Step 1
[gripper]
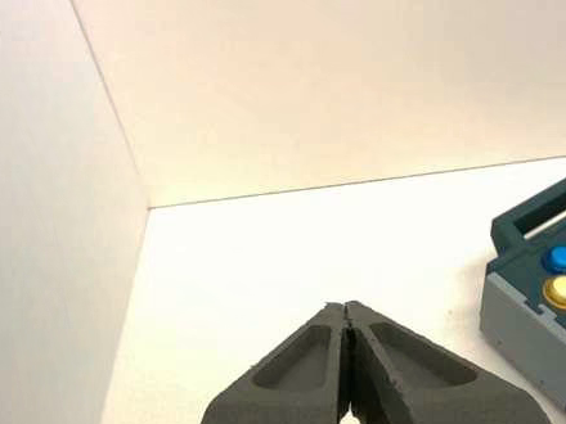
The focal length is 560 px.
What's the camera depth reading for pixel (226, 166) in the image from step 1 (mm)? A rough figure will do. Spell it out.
Seven hundred ten millimetres.
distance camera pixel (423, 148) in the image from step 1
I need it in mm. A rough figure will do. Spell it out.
Six hundred eighty-seven millimetres.
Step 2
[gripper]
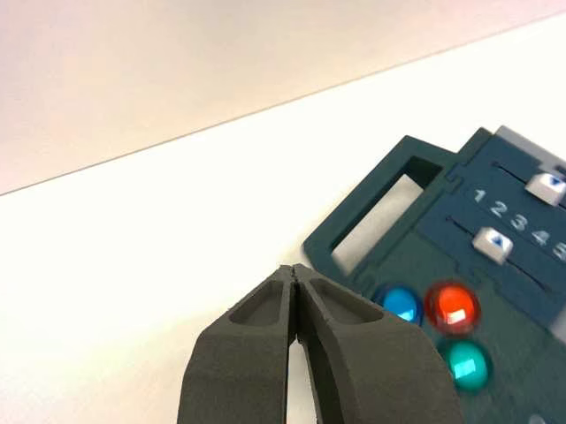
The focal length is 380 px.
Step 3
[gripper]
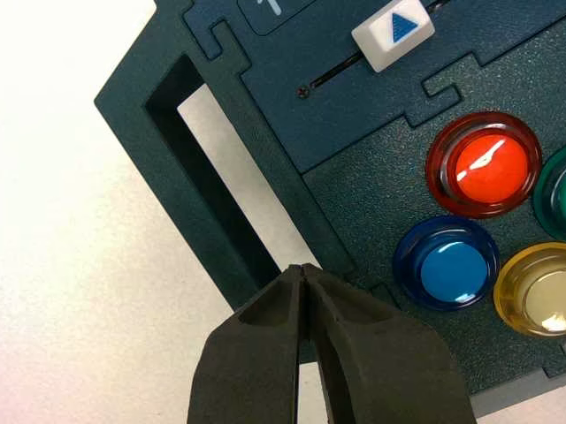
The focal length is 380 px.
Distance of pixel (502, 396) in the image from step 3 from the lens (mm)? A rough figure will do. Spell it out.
One hundred thirty-three millimetres.
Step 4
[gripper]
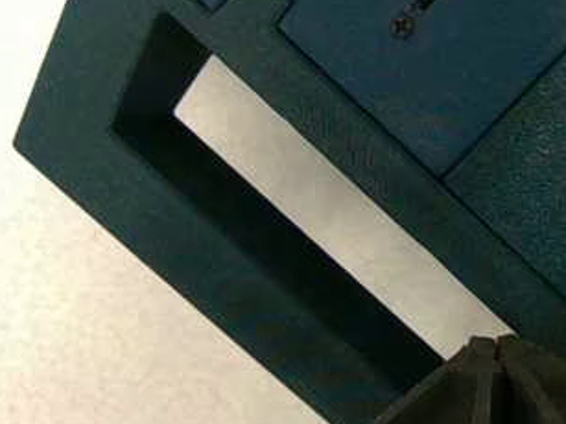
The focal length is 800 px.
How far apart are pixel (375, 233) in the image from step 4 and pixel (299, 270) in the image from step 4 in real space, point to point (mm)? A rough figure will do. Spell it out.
Eighty millimetres.
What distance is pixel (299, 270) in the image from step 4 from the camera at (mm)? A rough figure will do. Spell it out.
One hundred fifty-five millimetres.
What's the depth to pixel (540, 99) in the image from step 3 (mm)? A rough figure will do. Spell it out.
One hundred six millimetres.
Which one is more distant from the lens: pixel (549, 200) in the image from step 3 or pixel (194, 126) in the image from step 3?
Pixel (194, 126) in the image from step 3.
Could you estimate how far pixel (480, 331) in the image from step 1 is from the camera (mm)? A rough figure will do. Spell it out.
Five hundred thirteen millimetres.
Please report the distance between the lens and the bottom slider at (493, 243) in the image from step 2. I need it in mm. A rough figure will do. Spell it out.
Two hundred sixty-nine millimetres.
